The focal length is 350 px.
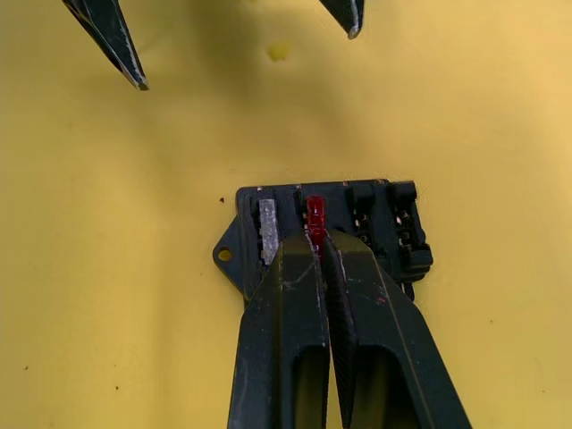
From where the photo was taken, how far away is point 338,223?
12.7 centimetres

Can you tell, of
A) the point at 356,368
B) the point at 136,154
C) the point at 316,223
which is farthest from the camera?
the point at 136,154

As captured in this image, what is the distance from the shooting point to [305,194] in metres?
0.131

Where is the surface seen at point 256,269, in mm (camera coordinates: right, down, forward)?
(-11, 20, 123)

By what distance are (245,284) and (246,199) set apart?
0.031m

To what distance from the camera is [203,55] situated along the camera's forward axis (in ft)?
0.538

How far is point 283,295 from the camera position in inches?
2.59

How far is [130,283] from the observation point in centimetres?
12.7

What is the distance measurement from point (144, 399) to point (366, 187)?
10.5cm

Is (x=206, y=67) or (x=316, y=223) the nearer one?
(x=316, y=223)

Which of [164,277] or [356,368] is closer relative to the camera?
[356,368]

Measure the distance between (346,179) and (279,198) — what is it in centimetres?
3.7

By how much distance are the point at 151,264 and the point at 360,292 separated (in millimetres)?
92

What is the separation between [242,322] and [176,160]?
0.327 ft

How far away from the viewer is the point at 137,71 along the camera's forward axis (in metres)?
0.107

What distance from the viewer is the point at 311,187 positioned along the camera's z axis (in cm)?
13.4

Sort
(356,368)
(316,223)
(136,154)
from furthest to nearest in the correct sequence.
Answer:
(136,154) > (316,223) > (356,368)

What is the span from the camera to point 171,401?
0.382 feet

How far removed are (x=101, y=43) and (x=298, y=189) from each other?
0.080m

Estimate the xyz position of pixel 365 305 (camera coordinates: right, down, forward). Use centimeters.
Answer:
(1.4, 1.7, 6.5)

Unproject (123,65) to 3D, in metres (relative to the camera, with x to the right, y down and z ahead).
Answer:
(-0.050, -0.045, 0.106)

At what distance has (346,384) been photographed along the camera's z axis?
6.4 centimetres

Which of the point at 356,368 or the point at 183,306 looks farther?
the point at 183,306
